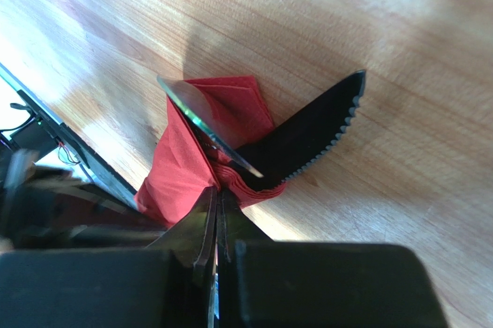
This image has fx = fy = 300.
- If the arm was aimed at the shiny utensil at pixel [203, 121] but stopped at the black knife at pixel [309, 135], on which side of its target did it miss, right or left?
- Right.
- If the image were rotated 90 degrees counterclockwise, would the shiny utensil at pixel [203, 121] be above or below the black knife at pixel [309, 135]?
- Below.
